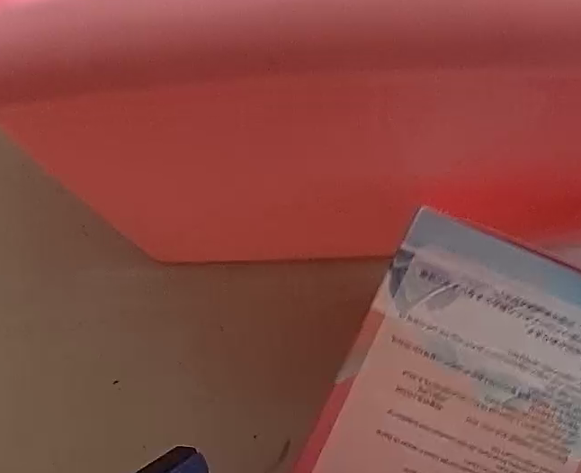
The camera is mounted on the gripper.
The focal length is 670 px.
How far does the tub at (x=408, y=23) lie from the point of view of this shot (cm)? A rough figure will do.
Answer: 10 centimeters.
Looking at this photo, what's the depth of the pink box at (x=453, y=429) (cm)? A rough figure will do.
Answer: 16 centimeters.
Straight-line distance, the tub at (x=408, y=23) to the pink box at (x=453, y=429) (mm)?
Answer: 101 millimeters.
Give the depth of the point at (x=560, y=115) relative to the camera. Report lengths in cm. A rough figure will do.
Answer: 15 centimeters.
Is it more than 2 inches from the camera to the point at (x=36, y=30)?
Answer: Yes.
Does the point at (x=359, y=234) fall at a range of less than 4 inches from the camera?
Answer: No.
